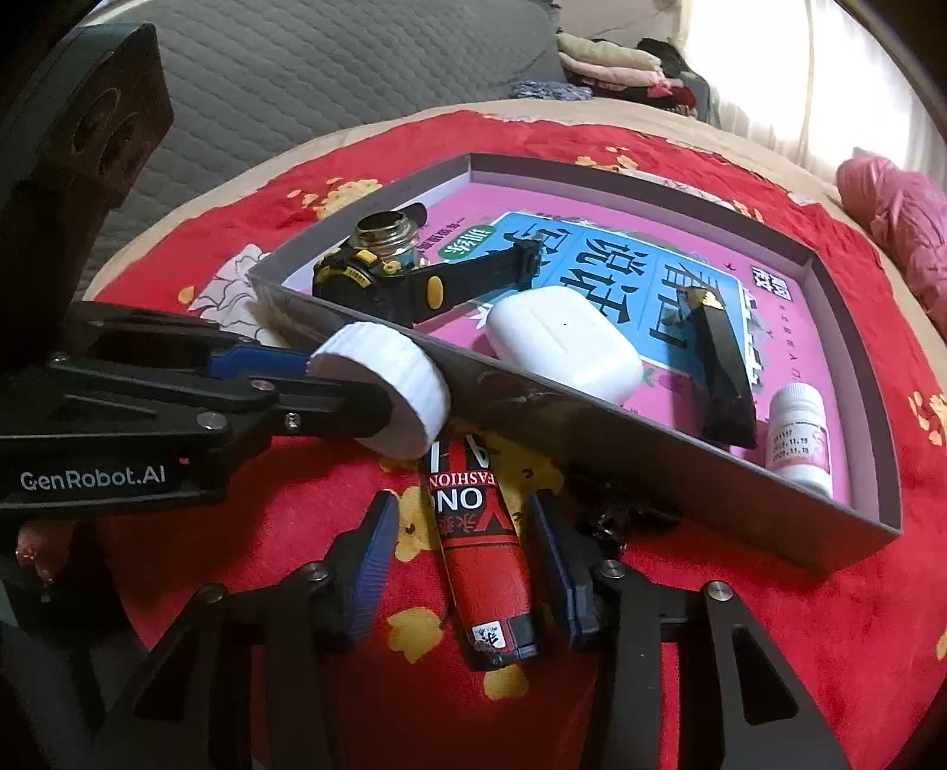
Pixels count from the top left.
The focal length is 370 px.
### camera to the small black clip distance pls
10.2 centimeters.

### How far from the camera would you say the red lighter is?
10.1 centimeters.

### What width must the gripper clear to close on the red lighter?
2.3 centimeters.

